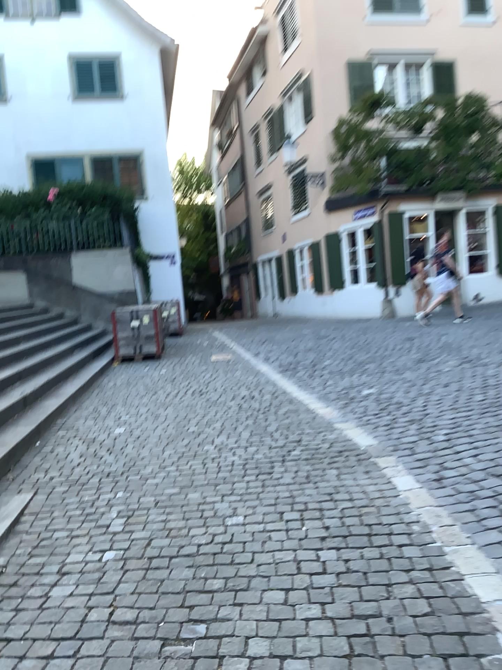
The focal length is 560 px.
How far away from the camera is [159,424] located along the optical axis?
16.3 ft

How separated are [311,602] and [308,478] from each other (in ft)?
4.30

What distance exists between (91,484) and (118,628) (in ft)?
5.29

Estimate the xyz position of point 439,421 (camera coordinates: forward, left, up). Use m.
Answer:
(4.40, -1.49, -0.74)

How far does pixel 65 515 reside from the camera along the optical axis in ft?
10.5

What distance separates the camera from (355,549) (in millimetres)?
2596

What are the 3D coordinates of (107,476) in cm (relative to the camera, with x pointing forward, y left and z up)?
(380, 97, -101)

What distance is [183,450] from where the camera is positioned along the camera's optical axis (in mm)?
4258

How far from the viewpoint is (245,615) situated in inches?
85.5

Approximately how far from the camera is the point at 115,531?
295cm

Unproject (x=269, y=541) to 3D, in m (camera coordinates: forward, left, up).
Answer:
(2.72, -0.09, -1.04)

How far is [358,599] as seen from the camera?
7.28ft

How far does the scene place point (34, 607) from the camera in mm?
2322

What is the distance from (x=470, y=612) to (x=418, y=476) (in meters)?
1.37

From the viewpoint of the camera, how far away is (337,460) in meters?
3.82

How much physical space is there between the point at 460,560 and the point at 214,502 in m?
1.38
